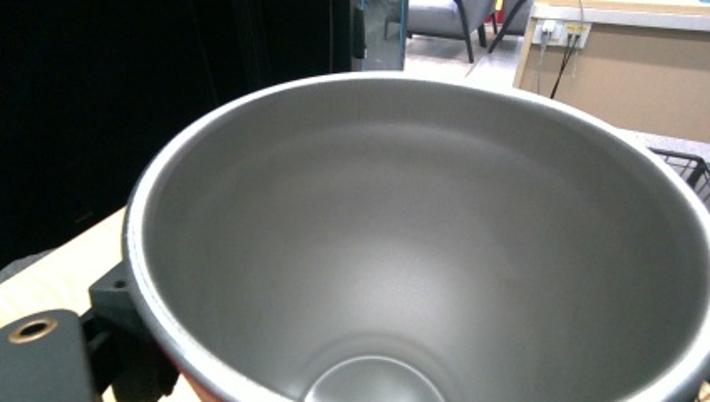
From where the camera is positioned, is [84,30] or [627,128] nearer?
[84,30]

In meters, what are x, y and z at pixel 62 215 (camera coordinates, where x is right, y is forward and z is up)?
(-0.848, 1.050, -0.043)

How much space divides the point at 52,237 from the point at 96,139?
307mm

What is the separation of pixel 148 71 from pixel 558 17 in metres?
1.380

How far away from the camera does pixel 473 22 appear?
10.329 ft

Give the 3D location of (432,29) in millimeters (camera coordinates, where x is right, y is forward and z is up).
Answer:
(687, 3168, 1497)

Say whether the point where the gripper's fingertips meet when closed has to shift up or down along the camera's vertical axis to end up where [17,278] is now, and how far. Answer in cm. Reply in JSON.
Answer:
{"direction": "down", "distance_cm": 7.8}

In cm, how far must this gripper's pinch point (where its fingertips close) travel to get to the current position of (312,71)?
141.4

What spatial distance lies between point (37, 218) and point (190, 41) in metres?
0.717

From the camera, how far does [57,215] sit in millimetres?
1039

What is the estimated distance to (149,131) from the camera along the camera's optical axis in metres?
1.204

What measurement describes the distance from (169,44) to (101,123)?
1.109 feet

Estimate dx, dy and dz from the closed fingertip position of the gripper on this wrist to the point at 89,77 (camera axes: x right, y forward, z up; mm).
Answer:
(-741, 888, 347)

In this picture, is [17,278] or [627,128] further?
[627,128]

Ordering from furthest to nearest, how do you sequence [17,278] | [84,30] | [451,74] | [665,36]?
[451,74]
[665,36]
[84,30]
[17,278]

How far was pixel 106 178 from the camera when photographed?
3.695 feet

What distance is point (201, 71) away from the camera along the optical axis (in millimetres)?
1317

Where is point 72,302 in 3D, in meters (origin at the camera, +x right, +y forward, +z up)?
(-0.282, 0.362, -0.102)

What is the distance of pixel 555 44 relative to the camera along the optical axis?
1.298m

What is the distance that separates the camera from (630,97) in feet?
4.287

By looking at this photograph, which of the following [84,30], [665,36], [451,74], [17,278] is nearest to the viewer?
[17,278]

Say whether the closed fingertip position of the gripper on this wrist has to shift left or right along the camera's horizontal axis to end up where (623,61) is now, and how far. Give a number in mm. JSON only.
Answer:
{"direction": "right", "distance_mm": 928}

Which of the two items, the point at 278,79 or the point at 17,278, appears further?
the point at 278,79

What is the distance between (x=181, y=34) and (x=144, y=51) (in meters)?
0.150

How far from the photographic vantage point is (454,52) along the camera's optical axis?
3.289 metres

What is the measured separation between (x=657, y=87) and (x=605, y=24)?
293 mm

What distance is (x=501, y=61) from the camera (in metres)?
3.106
